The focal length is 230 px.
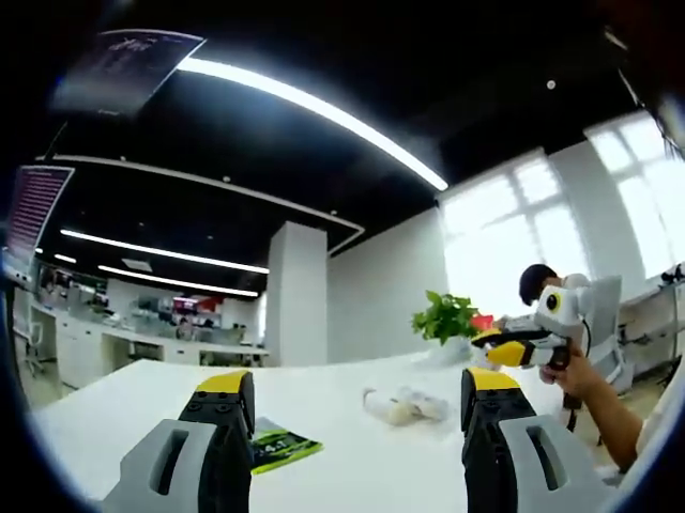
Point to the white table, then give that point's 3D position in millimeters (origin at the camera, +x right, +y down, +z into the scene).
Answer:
(353, 449), at (1, 251, 244)

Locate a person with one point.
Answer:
(541, 284)

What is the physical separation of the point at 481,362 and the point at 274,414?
396 millimetres

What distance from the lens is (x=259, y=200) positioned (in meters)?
2.857

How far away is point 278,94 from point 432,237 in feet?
7.970

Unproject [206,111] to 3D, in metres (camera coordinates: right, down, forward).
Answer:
(-1.435, -1.542, 1.453)

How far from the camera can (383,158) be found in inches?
93.33

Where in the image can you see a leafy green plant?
(446, 316)

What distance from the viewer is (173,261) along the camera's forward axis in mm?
4226

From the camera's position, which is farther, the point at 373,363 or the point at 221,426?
the point at 373,363

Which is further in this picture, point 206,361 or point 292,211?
point 292,211

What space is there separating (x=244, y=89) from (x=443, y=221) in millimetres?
2757

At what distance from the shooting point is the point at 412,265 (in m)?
3.025

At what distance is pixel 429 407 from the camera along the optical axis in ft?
0.992

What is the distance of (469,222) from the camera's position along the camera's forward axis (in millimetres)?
2480

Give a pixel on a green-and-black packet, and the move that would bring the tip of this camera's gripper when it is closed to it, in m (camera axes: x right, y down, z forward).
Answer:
(280, 445), offset (-0.100, 0.199, 0.114)

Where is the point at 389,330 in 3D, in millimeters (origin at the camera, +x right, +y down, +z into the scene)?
(505, 862, 3092)

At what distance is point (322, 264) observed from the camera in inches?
133.36

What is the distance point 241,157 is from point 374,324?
9.517 ft

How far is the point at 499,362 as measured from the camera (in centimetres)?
21.0

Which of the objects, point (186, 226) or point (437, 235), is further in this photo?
point (186, 226)
